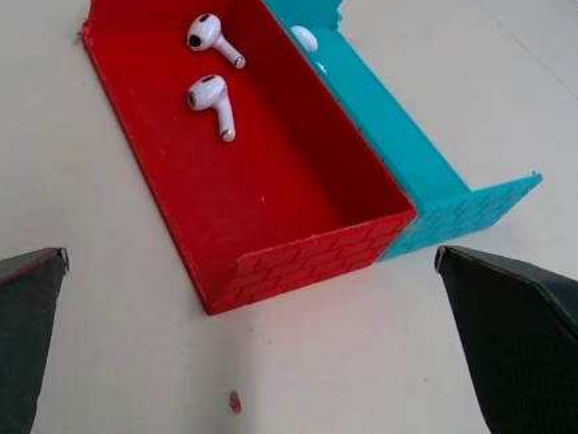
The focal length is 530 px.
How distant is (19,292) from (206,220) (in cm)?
13.3

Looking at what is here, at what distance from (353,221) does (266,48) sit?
100 millimetres

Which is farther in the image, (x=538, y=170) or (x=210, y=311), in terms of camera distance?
(x=538, y=170)

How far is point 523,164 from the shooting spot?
0.309 m

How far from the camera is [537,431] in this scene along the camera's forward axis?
0.075m

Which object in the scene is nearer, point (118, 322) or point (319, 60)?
point (118, 322)

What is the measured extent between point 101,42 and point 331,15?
5.72 inches

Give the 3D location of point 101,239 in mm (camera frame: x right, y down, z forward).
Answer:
(-68, 8, 184)

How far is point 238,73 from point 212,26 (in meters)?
0.027

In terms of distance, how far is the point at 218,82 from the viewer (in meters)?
0.241

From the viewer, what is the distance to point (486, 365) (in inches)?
3.52

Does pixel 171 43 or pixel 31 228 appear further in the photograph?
pixel 171 43

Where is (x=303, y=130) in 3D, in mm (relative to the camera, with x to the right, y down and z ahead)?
(6, -40, 246)

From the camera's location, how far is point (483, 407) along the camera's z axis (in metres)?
0.090

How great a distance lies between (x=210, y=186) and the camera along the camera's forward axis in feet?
0.716

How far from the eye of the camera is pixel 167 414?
0.155m

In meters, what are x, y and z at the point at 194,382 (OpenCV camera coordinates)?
(-0.030, 0.053, 0.165)

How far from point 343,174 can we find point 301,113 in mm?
38

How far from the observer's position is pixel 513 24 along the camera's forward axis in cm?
42.8

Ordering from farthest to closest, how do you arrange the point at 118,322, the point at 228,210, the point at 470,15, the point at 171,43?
the point at 470,15
the point at 171,43
the point at 228,210
the point at 118,322

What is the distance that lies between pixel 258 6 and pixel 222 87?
52 mm

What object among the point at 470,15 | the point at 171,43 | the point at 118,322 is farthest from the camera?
the point at 470,15

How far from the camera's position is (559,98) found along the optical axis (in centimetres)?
37.7
